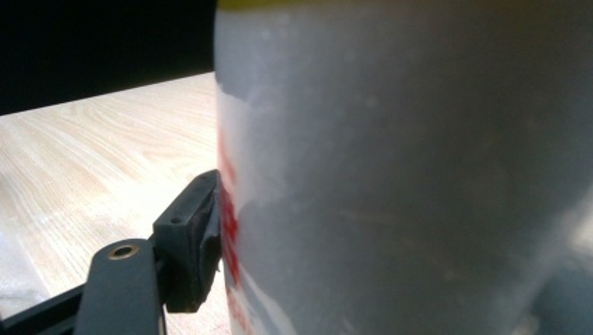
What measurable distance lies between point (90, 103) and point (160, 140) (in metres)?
0.23

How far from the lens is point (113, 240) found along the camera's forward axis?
201mm

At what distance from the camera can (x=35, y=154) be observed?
1.076 feet

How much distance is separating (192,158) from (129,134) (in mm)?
118

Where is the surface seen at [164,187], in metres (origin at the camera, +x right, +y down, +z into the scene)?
(-0.112, 0.017, 0.257)

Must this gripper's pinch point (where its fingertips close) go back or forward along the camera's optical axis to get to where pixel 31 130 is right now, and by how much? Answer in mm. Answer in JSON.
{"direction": "forward", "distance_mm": 275}

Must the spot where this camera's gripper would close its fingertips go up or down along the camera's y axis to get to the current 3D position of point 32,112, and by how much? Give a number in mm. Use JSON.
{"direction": "up", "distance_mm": 90}

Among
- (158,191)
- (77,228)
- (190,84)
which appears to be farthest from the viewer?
(190,84)

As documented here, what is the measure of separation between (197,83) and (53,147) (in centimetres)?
28.2

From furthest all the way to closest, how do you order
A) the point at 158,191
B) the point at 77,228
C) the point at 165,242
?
the point at 158,191 → the point at 77,228 → the point at 165,242

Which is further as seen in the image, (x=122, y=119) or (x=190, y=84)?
(x=190, y=84)

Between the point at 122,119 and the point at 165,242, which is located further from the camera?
the point at 122,119

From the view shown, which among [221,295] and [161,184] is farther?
[161,184]

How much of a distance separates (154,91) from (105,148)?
231mm

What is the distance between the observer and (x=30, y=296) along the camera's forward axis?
0.16 meters

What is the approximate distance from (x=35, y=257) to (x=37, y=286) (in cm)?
3.1

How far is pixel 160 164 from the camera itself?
297mm

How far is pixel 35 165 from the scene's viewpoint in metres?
0.30

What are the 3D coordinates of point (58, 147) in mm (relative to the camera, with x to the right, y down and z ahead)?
(-271, -23, 343)

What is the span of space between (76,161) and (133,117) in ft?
0.40

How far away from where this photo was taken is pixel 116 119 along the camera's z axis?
415 millimetres

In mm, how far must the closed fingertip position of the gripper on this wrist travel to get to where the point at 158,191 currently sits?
186

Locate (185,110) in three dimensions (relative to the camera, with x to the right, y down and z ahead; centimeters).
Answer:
(-15.9, -8.1, 43.6)

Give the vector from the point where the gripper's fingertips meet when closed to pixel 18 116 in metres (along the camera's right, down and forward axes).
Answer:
(-0.413, -0.081, 0.328)

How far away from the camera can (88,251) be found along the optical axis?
0.19 metres

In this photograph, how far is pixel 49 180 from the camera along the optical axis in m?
0.28

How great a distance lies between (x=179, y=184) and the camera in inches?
10.25
